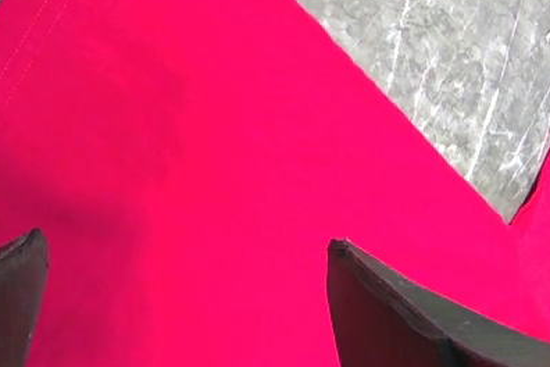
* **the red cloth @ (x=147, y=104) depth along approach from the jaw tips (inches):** 4.1
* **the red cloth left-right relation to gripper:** left
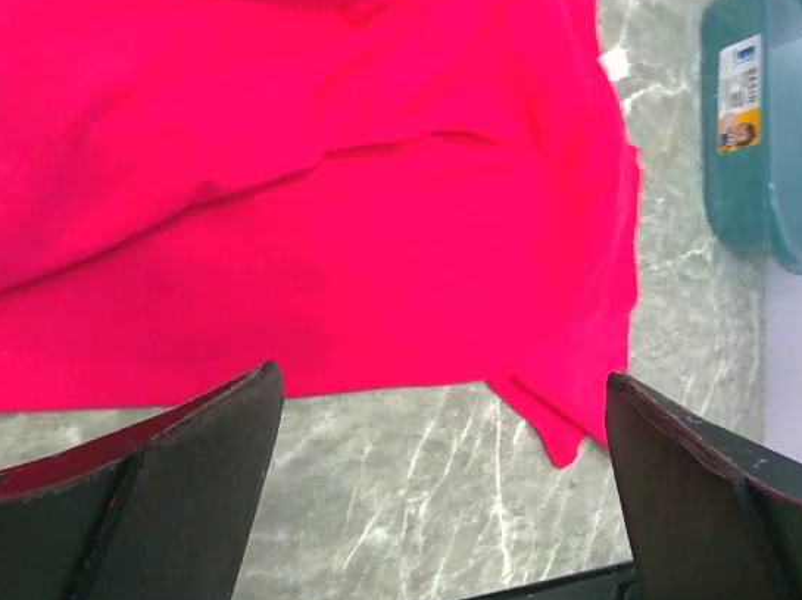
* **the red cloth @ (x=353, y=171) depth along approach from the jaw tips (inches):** 7.7
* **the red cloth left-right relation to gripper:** left
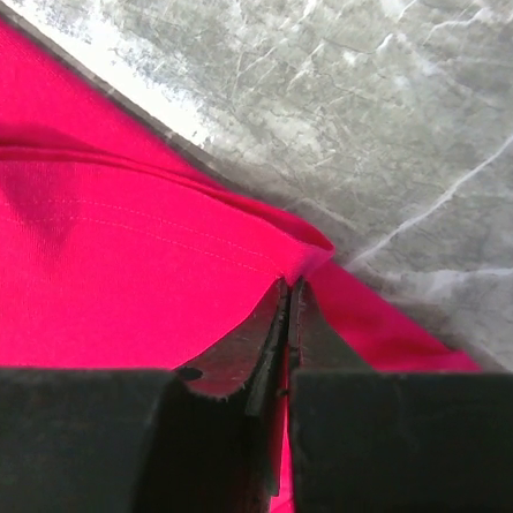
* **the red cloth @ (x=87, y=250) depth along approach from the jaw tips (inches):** 0.9
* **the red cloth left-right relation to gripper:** left
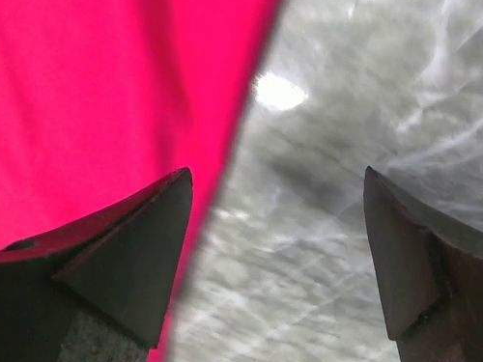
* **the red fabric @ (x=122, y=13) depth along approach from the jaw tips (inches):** 2.8
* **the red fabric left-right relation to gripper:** left
